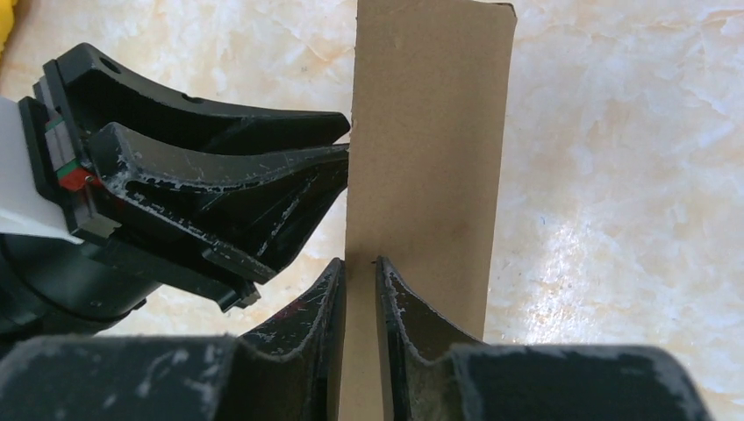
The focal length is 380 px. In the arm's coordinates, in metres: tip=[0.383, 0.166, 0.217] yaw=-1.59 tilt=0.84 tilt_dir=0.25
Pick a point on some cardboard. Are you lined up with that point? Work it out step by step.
Cardboard: at (432, 43)
Where the gripper would land if it went straight down: (362, 265)
Error right in the image ≈ 0.025 m
Error up in the image ≈ 0.085 m
Image right, in the arm's axes = (cos(yaw), sin(yaw)) = (cos(-1.59), sin(-1.59)) = (-0.019, -1.000)
Image up, in the arm's axes = (-sin(yaw), cos(yaw)) = (1.000, -0.019)
Move = error right × image right + error up × image up = 0.025 × (-0.019, -1.000) + 0.085 × (1.000, -0.019) = (0.085, -0.027) m
Target = tip + move = (0.383, 0.166) + (0.085, -0.027) = (0.468, 0.139) m
Length of the move = √(0.085² + (-0.027)²) = 0.089 m
Lined up (within 0.02 m)? 0.089 ≥ 0.02, so no
